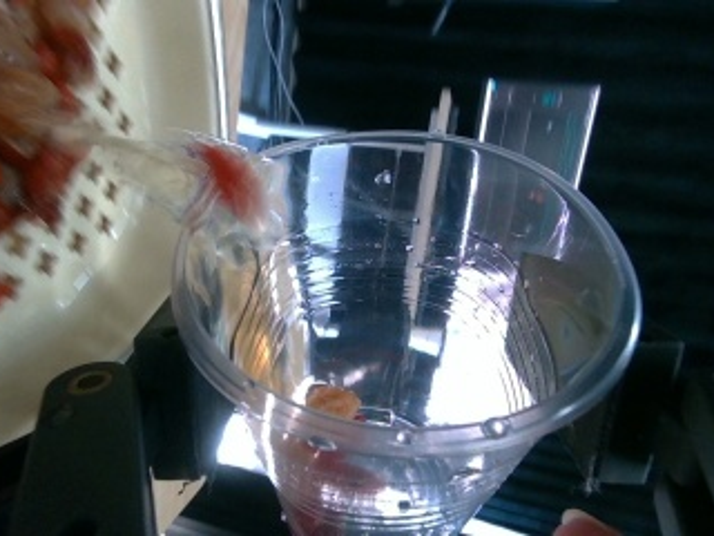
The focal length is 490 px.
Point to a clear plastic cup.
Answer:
(407, 336)

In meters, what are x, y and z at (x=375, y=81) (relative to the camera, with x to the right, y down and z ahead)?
(0.077, -0.779, 2.031)

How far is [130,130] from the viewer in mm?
159

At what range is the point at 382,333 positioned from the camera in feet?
0.474

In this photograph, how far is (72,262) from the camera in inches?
5.64

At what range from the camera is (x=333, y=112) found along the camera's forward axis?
2.094m

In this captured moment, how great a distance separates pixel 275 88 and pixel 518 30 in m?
0.972

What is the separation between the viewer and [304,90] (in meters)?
2.103

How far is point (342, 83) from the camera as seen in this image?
2067 mm

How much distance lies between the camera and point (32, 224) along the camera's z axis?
126mm

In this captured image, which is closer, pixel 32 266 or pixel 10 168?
pixel 10 168

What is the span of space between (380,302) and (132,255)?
8.6cm

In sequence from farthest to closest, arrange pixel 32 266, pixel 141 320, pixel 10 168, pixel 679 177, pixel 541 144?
pixel 679 177 > pixel 541 144 > pixel 141 320 > pixel 32 266 > pixel 10 168

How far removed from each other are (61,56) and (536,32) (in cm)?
208.8

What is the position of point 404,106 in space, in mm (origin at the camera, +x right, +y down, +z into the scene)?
(196, -670, 2019)

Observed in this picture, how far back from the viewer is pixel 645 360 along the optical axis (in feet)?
0.241

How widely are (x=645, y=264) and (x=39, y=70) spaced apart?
2.230 m

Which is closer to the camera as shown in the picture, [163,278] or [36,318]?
[36,318]
